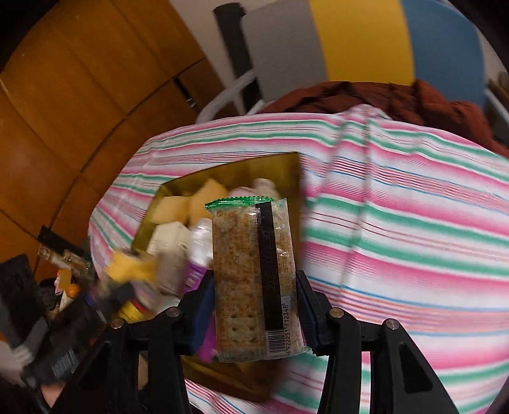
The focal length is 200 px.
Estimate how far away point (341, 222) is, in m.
0.217
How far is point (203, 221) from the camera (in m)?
0.266
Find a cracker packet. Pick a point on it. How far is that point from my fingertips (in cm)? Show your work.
Where the fingertips would meet: pixel (254, 277), depth ~ 12.9 cm
Cracker packet: pixel (257, 319), depth ~ 9.9 cm
Forward = object depth - fingertip depth = 9.9 - 12.9 = -3.0 cm
Right of the fingertips ~ 0.1 cm
Down from the fingertips ~ 1.7 cm
Straight-line distance = sqrt(forward**2 + right**2 + down**2) = sqrt((-3.0)**2 + 0.1**2 + 1.7**2) = 3.4 cm
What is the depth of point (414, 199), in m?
0.190
